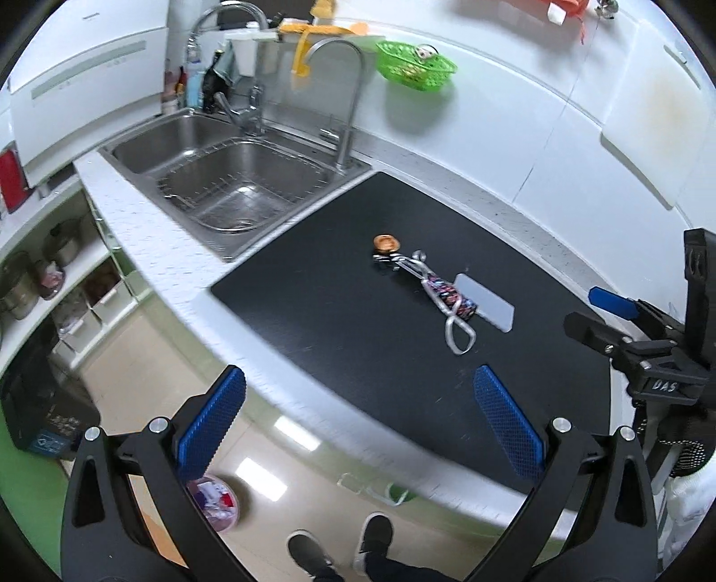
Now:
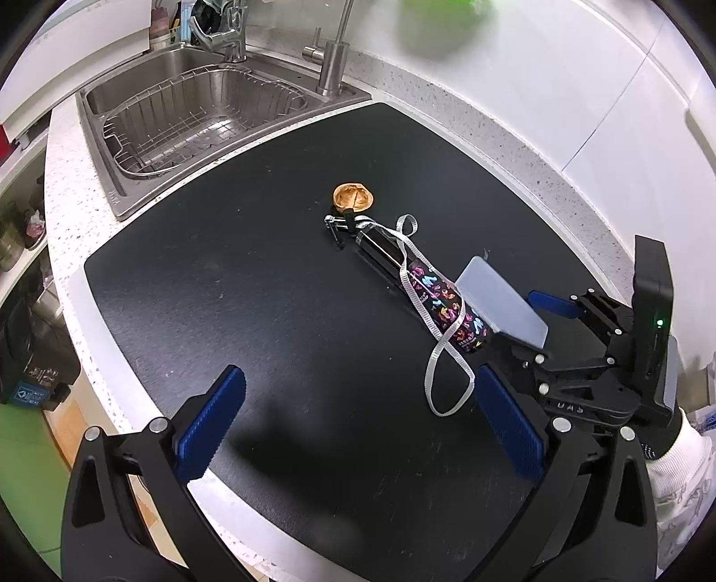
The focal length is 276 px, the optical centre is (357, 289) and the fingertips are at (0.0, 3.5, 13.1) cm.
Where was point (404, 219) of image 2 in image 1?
[418, 252]
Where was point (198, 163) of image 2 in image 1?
[275, 224]
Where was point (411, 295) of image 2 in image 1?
[429, 293]
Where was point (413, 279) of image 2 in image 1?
[429, 284]
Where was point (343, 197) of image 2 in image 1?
[380, 243]
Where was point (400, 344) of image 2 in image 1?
[428, 319]
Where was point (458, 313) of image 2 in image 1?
[457, 298]
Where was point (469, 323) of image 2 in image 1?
[464, 302]
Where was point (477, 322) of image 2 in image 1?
[468, 302]
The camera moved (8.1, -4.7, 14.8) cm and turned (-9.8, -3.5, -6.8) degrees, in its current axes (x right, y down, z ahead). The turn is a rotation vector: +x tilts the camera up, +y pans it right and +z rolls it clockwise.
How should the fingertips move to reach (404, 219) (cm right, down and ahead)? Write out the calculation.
Match in image 1: (418, 252)
Lens distortion: small
With the camera's turn undone = (418, 252) rotated by (9.8, 3.5, 6.8) degrees = (446, 210)
Disparity in x = 446 − 404 = 42 px
Pixels from centre = 446 − 357 = 89 px
Depth = (focal length × move right − pixels from centre × move ahead) / disparity = (276 × 8.1 − 89 × 14.8) / 42 = (2235.6 − 1317.2) / 42 = 918.4 / 42 = 21.9 cm
Right of the camera ≈ 3.9 cm
Down from the camera ≈ -5.8 cm
Offset = (right, down, depth) − fingertips = (3.9, -5.8, 21.9) − (0.0, 3.5, 13.1) = (3.9, -9.3, 8.8) cm
Between the fingers? no
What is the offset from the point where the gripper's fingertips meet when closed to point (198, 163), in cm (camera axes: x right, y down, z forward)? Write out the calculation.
Match in image 1: (275, 224)
Lens distortion: too large to triangulate
Estimated depth ≈ 22.3 cm
Right of the camera ≈ -16.1 cm
Down from the camera ≈ -12.7 cm
Offset = (right, down, depth) − fingertips = (-16.1, -12.7, 22.3) − (0.0, 3.5, 13.1) = (-16.1, -16.2, 9.2) cm
Between the fingers? no
